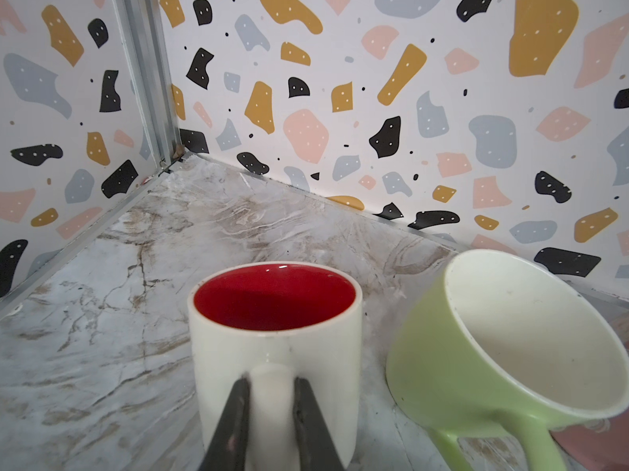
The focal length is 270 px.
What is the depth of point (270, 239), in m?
0.288
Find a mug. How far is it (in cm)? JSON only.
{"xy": [476, 381], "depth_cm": 12.0}
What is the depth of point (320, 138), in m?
0.323
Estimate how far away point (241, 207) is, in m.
0.316
